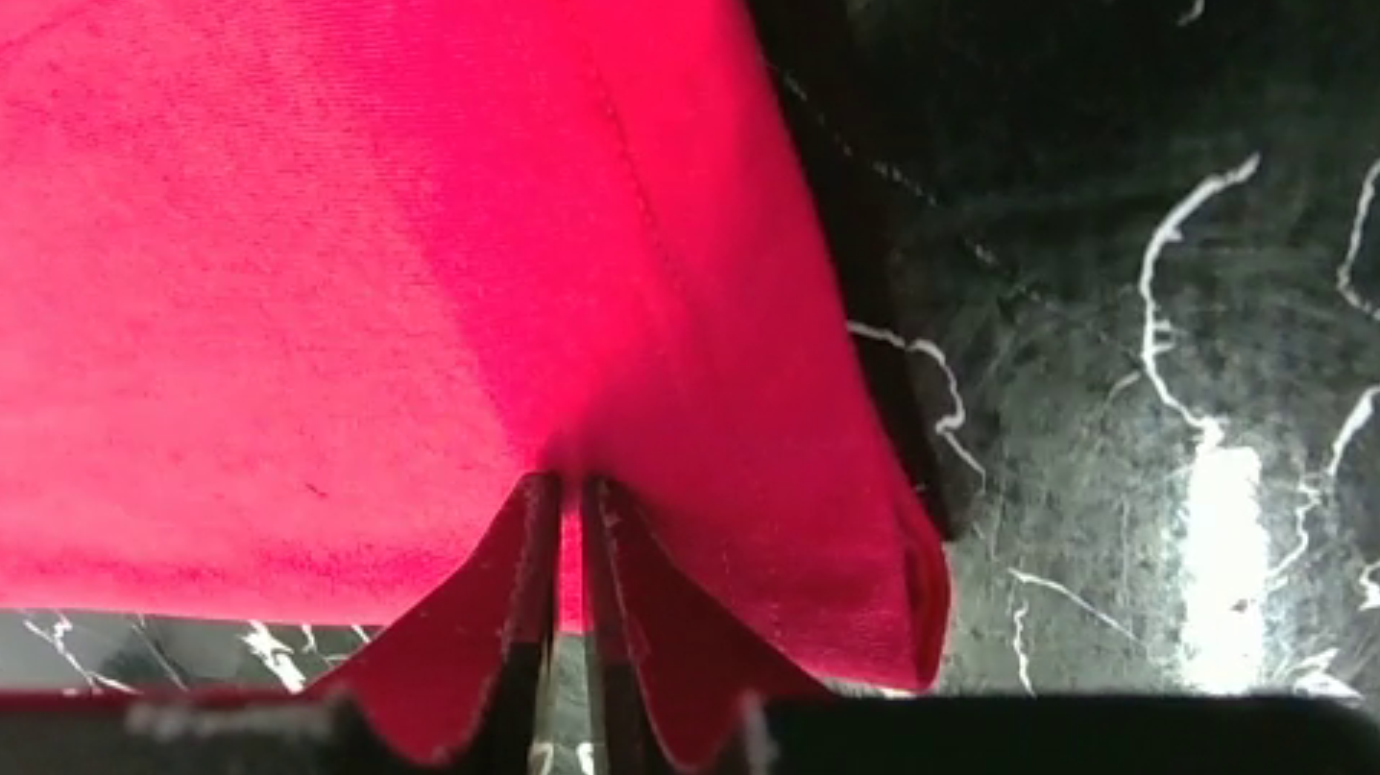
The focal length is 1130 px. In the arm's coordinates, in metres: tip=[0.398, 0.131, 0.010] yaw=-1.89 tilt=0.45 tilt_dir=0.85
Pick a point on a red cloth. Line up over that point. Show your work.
Red cloth: pixel (214, 128)
Going straight down, the gripper lands at: (568, 502)
Offset right in the image ≈ -0.044 m
Offset up in the image ≈ 0.045 m
Image right, in the arm's axes = (cos(yaw), sin(yaw)) = (cos(-1.89), sin(-1.89)) = (-0.314, -0.949)
Image up, in the arm's axes = (-sin(yaw), cos(yaw)) = (0.949, -0.314)
Move = offset right * image right + offset up * image up = -0.044 * (-0.314, -0.949) + 0.045 * (0.949, -0.314) = (0.057, 0.028) m
New position = tip + move = (0.398, 0.131) + (0.057, 0.028) = (0.455, 0.159) m
Length of the move = sqrt(0.057^2 + 0.028^2) = 0.064 m
Lined up to begin with (within 0.02 m)? 0.064 >= 0.02, so no
